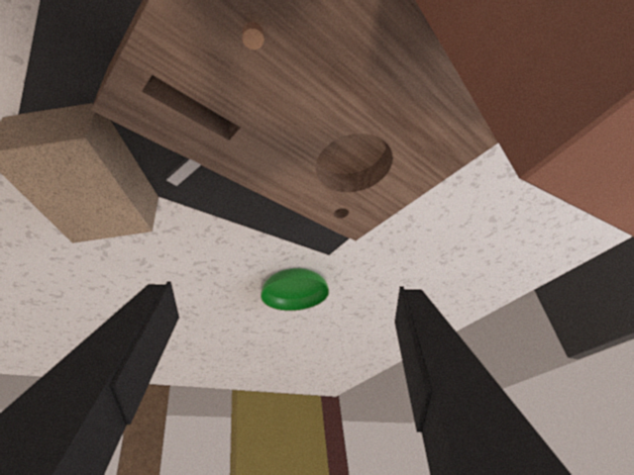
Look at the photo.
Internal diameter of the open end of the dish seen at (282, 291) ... 7.7 cm
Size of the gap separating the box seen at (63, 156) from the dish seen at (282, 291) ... 15.1 cm
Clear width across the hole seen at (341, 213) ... 1.2 cm
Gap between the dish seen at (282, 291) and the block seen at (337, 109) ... 10.4 cm
